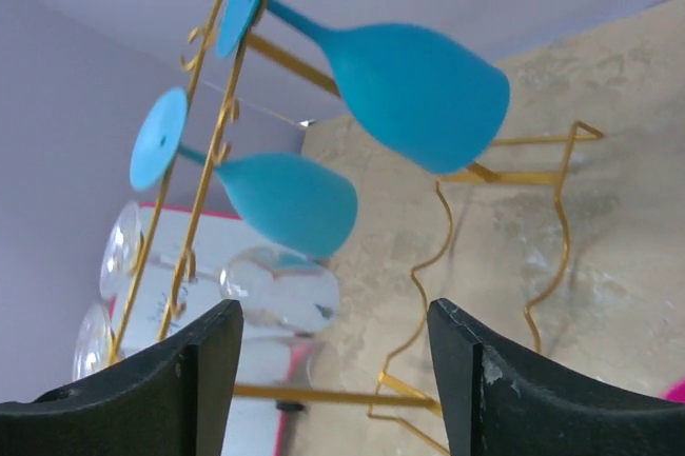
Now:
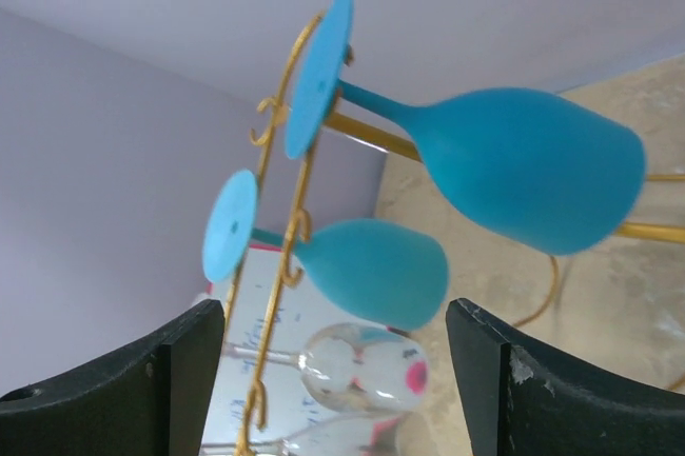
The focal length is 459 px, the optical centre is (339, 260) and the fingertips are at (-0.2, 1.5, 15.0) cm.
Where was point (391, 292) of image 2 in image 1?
[307, 219]
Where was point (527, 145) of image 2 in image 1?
[420, 69]
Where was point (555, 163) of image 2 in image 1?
[441, 86]
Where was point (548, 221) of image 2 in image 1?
[436, 138]
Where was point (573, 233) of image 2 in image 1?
[453, 148]
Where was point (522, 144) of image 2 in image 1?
[416, 68]
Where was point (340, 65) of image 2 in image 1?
out of view
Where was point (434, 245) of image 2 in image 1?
[349, 187]
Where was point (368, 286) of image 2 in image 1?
[286, 212]
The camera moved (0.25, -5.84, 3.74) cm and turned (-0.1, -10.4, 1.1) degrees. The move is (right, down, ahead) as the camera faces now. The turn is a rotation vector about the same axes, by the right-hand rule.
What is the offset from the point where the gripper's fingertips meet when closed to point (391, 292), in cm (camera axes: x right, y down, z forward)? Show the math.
In image 1: (307, 219)
Lens distortion: small
Corrected for the turn = (307, 219) rotated by (0.1, 10.4, -1.1) degrees = (390, 218)
Disparity in y = 218 − 292 = -74 px
Pixels from centre = 218 − 260 = -42 px
Depth = (focal length × move down − pixels from centre × move ahead) ÷ disparity = (459 × (-5.84) − (-42) × 3.74) ÷ (-74) = (-2680.56 − (-157.08)) ÷ (-74) = -2523.48 ÷ (-74) = 34.1 cm
Right of the camera = (x − centre x) × depth ÷ focal length = (391 − 339) × 34.1 ÷ 459 = 3.9 cm
Down from the camera = (y − centre y) × depth ÷ focal length = (292 − 260) × 34.1 ÷ 459 = 2.4 cm
Offset = (right, down, depth) − fingertips = (3.9, 2.4, 34.1) − (-0.2, 1.5, 15.0) = (4.1, 0.9, 19.1) cm
Would the fingertips close on that exact spot? no
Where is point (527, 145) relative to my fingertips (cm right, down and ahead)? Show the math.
In image 1: (420, 69)
Lens distortion: small
Corrected for the turn = (420, 69) rotated by (0.1, 10.4, -1.1) degrees = (506, 56)
Disparity in y = 56 − 145 = -89 px
Pixels from centre = 56 − 260 = -204 px
Depth = (focal length × move down − pixels from centre × move ahead) ÷ disparity = (459 × (-5.84) − (-204) × 3.74) ÷ (-89) = (-2680.56 − (-762.96)) ÷ (-89) = -1917.6 ÷ (-89) = 21.5 cm
Right of the camera = (x − centre x) × depth ÷ focal length = (527 − 339) × 21.5 ÷ 459 = 8.8 cm
Down from the camera = (y − centre y) × depth ÷ focal length = (145 − 260) × 21.5 ÷ 459 = -5.4 cm
Offset = (right, down, depth) − fingertips = (8.8, -5.4, 21.5) − (-0.2, 1.5, 15.0) = (9.0, -6.9, 6.5) cm
Would the fingertips close on that exact spot? no
